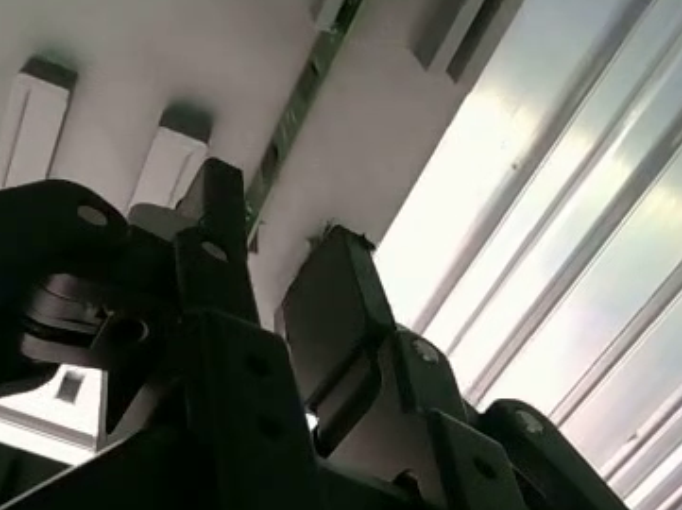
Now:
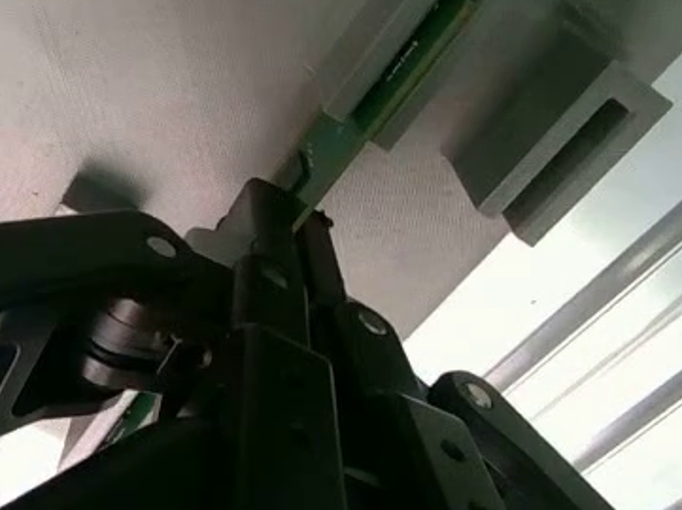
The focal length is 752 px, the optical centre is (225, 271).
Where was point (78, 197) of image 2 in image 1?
[170, 123]
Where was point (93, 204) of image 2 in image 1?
[179, 126]
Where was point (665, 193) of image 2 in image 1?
[572, 45]
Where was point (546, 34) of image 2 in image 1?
out of view
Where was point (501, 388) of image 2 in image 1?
[491, 215]
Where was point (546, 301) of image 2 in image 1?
[507, 141]
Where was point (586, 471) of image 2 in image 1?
[572, 272]
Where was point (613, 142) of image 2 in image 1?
[504, 10]
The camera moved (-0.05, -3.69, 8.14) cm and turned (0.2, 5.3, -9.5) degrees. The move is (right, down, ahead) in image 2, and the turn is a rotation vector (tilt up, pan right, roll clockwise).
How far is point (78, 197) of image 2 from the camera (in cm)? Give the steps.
In image 1: (170, 123)
Lens distortion: small
Without the rotation = (170, 123) rotated by (-0.2, -5.3, 9.5) degrees = (125, 111)
Parallax in y = 111 − 197 = -86 px
Pixels from centre = 111 − 271 = -160 px
Depth = (focal length × move down − pixels from centre × move ahead) ÷ parallax = (752 × (-3.69) − (-160) × 8.14) ÷ (-86) = (-2774.88 − (-1302.4)) ÷ (-86) = -1472.48 ÷ (-86) = 17.1 cm
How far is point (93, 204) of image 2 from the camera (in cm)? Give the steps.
In image 1: (179, 126)
Lens distortion: small
Without the rotation = (179, 126) rotated by (-0.2, -5.3, 9.5) degrees = (134, 116)
Parallax in y = 116 − 204 = -88 px
Pixels from centre = 116 − 271 = -155 px
Depth = (focal length × move down − pixels from centre × move ahead) ÷ parallax = (752 × (-3.69) − (-155) × 8.14) ÷ (-88) = (-2774.88 − (-1261.7)) ÷ (-88) = -1513.18 ÷ (-88) = 17.2 cm
